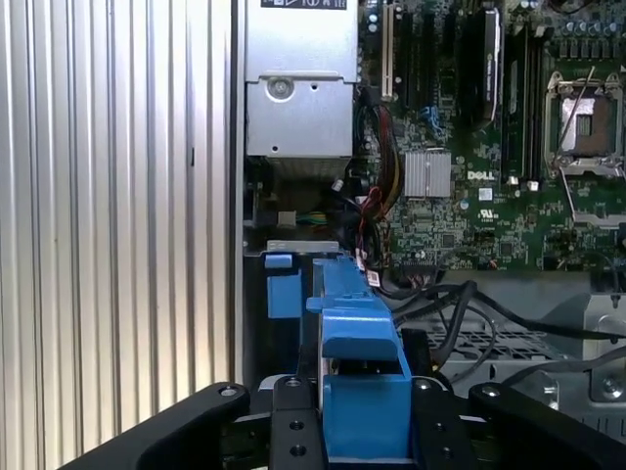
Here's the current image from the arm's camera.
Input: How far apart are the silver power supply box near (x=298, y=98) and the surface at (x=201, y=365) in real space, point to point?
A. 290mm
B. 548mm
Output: A
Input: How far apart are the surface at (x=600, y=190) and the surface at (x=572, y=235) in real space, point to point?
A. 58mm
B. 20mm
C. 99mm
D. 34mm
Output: A
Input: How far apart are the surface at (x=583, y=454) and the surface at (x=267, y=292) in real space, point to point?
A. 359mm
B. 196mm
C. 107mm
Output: B
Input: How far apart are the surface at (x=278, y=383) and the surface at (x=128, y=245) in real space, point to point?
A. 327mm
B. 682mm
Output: A
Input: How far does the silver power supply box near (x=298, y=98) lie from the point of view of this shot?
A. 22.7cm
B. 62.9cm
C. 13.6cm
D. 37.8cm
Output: A
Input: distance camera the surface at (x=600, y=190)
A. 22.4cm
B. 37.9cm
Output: B
